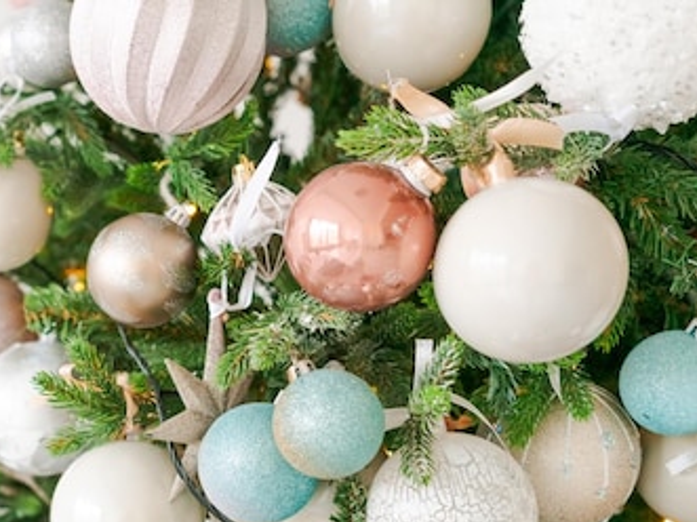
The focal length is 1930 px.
### Guess how far the copper colored ball at <361, 236> is from the lens. Answer in m. A rough figure will do.
0.96m

### How far away from the viewer does the teal glitter ball ornament at <251, 468> sit? Answer in m. A rough figure will do.
1.01m

### Range to the surface at <24, 133>? Answer in m. A rough figure will do.
1.18m

### The surface at <693, 72> closer than 2m to the lens? True or false?
true

### Find the distance between the teal glitter ball ornament at <251, 468> and the christmas ornament at <531, 270>. Answer in m. A rough figure will do.
0.18m

### Depth estimate for the christmas ornament at <531, 270>, please. Answer in m. A rough figure will do.
0.93m

### How far from the surface at <24, 133> is the copper colored ball at <361, 236>? Answer in m. A rough figure will do.
0.30m

